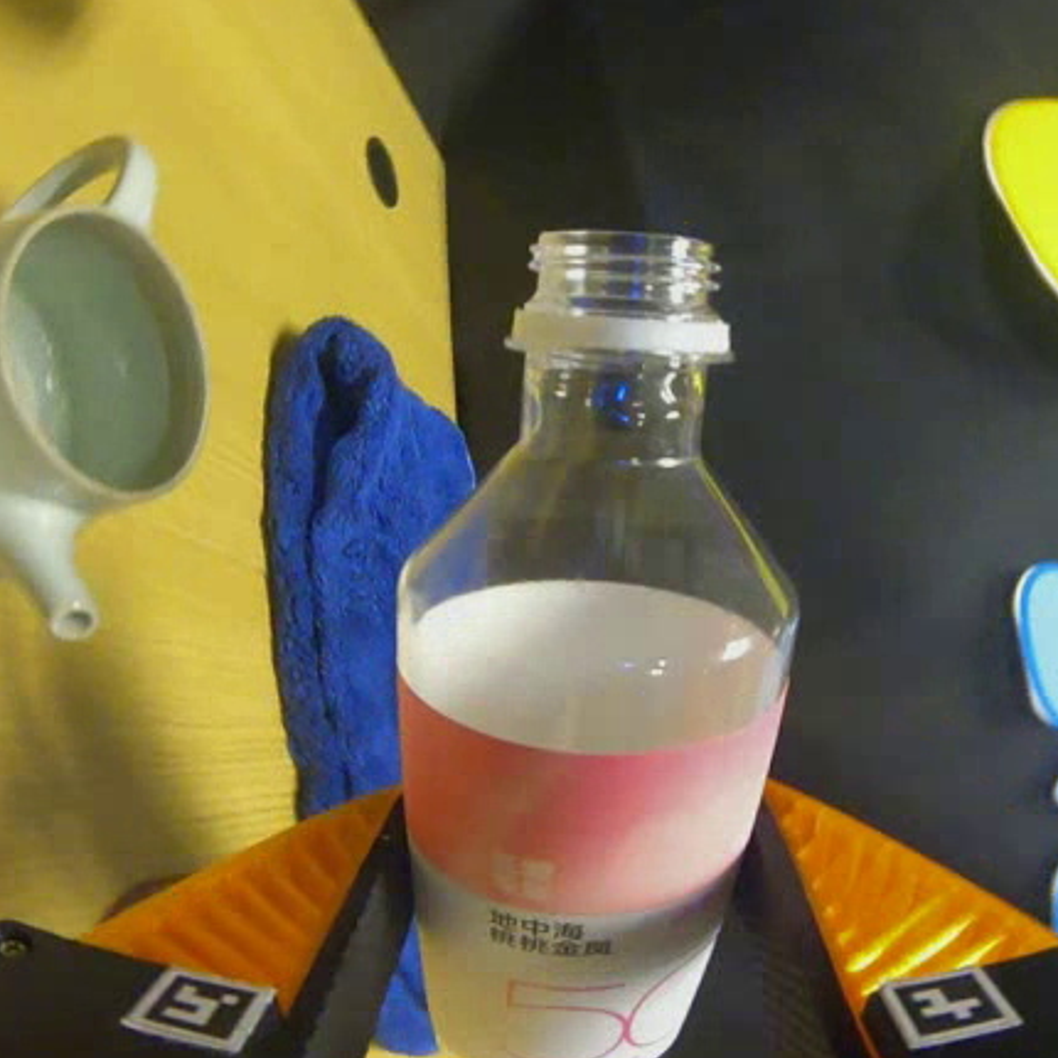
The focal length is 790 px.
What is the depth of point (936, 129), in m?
0.566
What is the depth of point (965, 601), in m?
0.446
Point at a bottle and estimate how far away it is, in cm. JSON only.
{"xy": [594, 591], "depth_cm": 8.9}
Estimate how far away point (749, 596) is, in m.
0.094
